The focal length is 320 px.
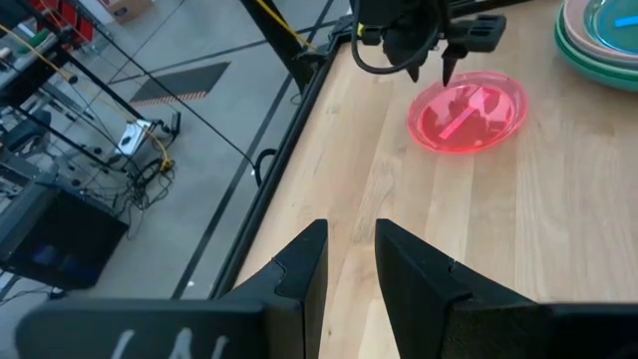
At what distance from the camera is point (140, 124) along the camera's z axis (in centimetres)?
307.6

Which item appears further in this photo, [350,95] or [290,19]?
[290,19]

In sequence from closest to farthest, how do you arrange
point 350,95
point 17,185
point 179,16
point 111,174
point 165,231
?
point 350,95 → point 165,231 → point 17,185 → point 111,174 → point 179,16

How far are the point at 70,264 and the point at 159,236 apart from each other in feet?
1.897

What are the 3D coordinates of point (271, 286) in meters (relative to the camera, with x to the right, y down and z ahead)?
(-0.010, 0.020, 0.062)

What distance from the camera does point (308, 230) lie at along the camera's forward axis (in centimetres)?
9.5

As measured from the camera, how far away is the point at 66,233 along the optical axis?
2125 mm

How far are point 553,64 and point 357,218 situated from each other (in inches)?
13.86

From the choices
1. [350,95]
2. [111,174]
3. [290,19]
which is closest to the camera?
[350,95]

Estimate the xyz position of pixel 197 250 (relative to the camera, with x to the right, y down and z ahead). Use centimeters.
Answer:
(-77.2, 42.4, 201.3)

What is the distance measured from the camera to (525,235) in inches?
13.17

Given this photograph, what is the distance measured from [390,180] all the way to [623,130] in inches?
10.44

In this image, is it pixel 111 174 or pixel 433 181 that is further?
pixel 111 174

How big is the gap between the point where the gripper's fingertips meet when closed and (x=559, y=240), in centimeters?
31.0

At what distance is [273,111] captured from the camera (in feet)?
8.541

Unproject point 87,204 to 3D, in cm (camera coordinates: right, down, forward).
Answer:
(-163.6, 15.3, 223.3)

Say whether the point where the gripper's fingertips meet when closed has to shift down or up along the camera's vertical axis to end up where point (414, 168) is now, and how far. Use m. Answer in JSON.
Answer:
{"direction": "up", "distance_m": 0.040}

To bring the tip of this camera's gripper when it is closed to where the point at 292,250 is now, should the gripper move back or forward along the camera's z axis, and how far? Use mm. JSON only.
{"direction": "back", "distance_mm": 30}

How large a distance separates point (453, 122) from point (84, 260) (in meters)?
2.612

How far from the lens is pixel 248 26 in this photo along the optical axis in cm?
401.6

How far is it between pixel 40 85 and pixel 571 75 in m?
3.228

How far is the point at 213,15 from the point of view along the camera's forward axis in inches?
192.35

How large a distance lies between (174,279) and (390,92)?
6.140 ft

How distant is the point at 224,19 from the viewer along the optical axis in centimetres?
460.4

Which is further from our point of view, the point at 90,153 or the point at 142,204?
the point at 90,153

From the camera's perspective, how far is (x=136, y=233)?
2.415 m

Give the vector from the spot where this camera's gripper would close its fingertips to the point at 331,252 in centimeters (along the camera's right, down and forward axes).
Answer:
(0.3, 7.3, 31.8)
